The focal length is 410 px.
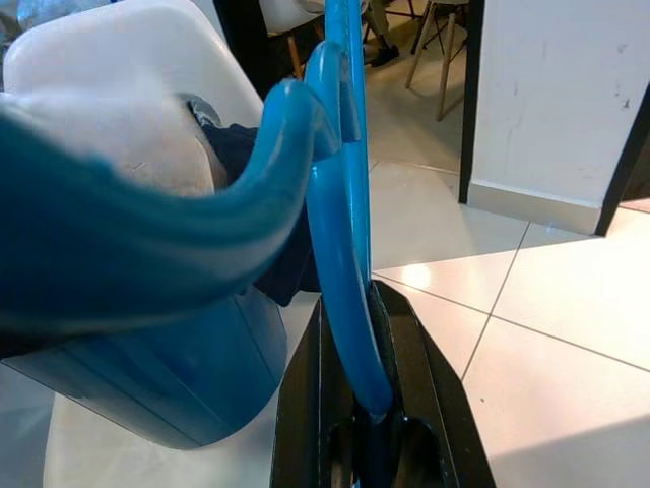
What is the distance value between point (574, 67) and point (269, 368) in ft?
2.787

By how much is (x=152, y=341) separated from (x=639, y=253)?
1.102 metres

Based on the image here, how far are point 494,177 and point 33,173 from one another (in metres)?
1.141

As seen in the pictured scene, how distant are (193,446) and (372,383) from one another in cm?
50.9

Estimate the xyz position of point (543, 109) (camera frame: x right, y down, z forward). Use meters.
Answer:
(0.493, -0.288, 0.916)

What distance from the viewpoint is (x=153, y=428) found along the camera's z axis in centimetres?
43.9

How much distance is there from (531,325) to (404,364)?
0.971 metres

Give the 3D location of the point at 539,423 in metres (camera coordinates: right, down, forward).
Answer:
(0.417, 0.357, 0.789)

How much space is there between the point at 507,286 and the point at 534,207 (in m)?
0.236

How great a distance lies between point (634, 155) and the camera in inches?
34.60

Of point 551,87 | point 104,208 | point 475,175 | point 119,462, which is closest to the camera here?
point 104,208

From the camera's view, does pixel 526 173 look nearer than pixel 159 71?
No

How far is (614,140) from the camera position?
0.884 metres

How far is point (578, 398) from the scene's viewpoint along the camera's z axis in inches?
31.69

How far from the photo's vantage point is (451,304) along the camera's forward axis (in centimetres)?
98.5

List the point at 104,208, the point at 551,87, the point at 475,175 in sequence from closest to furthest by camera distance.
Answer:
the point at 104,208 → the point at 551,87 → the point at 475,175

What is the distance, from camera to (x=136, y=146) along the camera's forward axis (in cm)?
29.6

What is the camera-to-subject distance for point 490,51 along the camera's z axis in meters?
0.905

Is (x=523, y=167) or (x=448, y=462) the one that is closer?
(x=448, y=462)

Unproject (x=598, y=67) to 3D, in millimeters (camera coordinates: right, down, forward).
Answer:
(557, -344, 829)

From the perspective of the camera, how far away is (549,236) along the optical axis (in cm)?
105.6

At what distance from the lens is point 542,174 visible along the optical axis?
1004 mm
